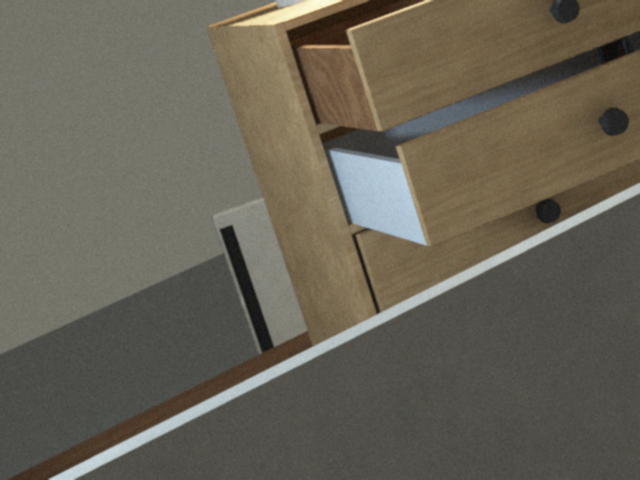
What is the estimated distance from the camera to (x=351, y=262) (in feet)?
5.321

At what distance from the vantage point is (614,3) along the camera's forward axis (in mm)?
1504

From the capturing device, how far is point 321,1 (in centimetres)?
164.3

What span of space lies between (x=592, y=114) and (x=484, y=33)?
5.20 inches

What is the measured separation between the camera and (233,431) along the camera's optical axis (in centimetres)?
92.4

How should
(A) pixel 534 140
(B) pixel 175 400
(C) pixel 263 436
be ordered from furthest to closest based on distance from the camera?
(B) pixel 175 400, (A) pixel 534 140, (C) pixel 263 436

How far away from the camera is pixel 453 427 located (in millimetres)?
1006

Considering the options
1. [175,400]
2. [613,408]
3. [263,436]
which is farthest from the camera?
[175,400]

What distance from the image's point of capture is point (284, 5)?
67.84 inches

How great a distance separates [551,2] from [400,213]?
0.254 metres

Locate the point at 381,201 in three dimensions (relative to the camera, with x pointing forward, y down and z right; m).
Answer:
(1.513, -0.039, 0.062)

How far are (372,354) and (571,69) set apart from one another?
0.858 metres

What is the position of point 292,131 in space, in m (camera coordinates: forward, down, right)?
(1.638, -0.117, -0.030)

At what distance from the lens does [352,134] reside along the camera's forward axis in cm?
165.9

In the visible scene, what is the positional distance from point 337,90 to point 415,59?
10.6 centimetres

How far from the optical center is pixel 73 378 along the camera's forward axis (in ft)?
17.688

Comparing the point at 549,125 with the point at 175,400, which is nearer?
the point at 549,125

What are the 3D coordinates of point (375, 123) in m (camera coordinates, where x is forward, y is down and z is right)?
(1.442, -0.111, 0.053)

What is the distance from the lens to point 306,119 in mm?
1584

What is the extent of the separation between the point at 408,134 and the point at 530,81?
16.2 centimetres

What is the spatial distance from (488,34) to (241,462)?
2.173 feet

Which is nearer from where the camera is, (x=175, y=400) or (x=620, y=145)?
(x=620, y=145)
